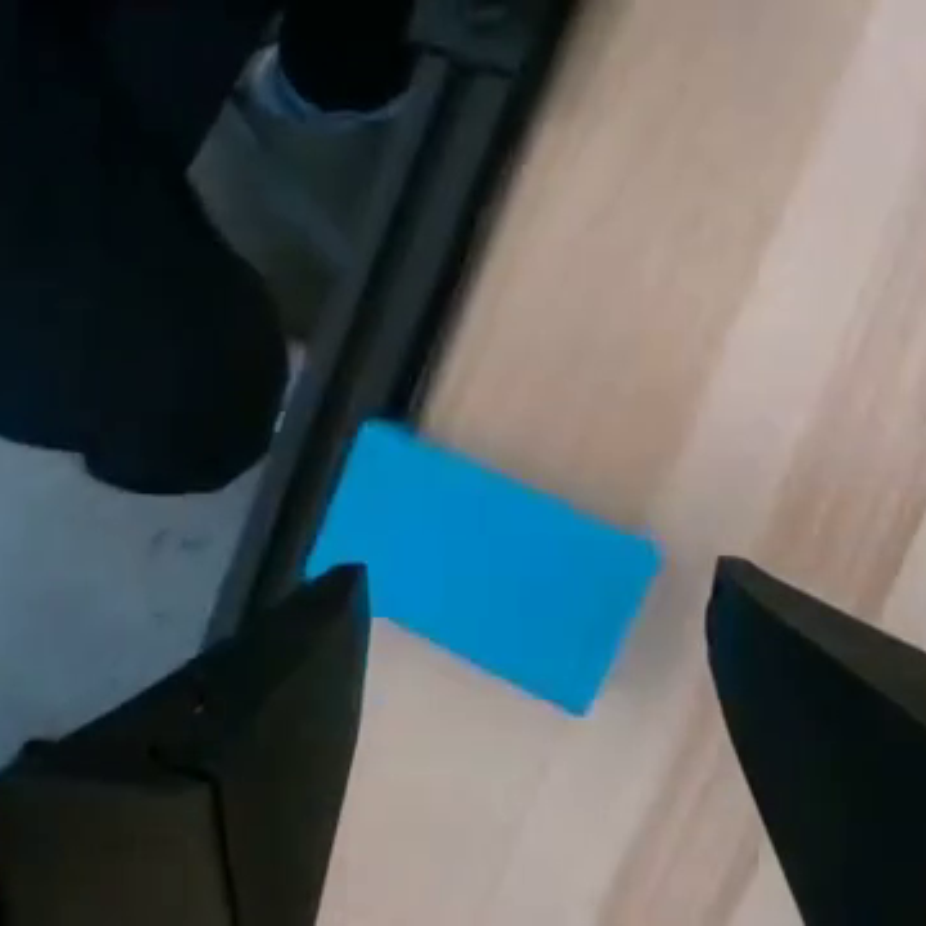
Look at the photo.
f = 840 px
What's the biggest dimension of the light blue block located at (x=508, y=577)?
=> around 61 mm
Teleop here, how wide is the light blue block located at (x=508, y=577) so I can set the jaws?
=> around 34 mm
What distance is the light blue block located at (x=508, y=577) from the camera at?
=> around 158 mm
